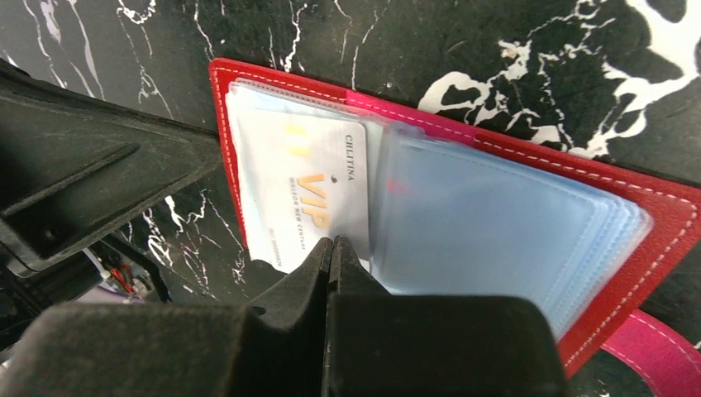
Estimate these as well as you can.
> Figure out whether pixel (185, 92) or pixel (654, 252) is nearer the camera.
[1] pixel (185, 92) [2] pixel (654, 252)
[2]
> What's the distance to pixel (319, 179) from the camera position?
[1] 1 inch [2] 3 inches [3] 2 inches [4] 5 inches
[4]
> How far is pixel (115, 113) from me, looking through this camera?
[1] 25 inches [2] 54 inches [3] 6 inches [4] 12 inches
[3]
> how far away is pixel (293, 183) from the camera in this shot
[1] 9 inches [2] 6 inches
[2]
